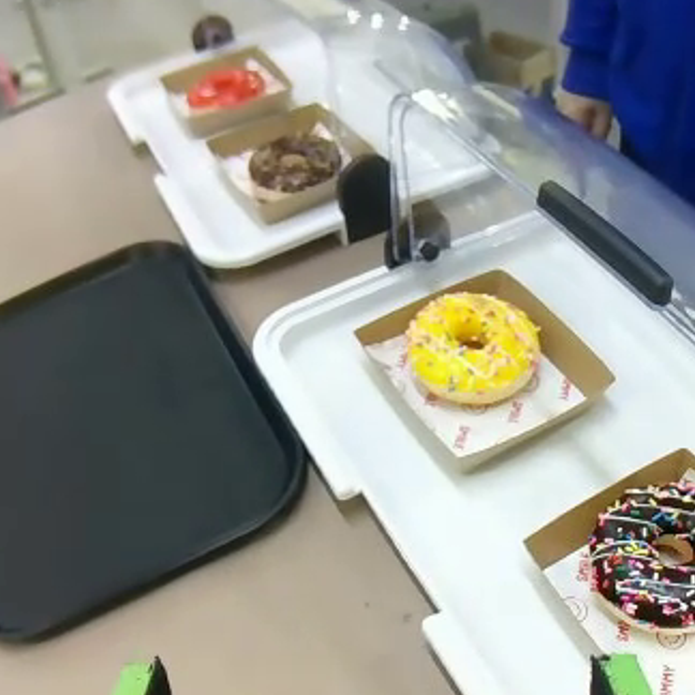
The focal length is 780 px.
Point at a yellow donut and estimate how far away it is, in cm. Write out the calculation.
Position in the image: (475, 344)
Endpoints: (410, 349), (539, 349)
Size in the image = 539 - 410 = 129 px
True size ~ 8.9 cm
Distance from the camera = focal length * true size / size in the image = 780 * 8.9 / 129 = 53.8 cm
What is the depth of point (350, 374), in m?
0.563
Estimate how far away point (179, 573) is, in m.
0.471
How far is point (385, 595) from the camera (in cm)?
46.1
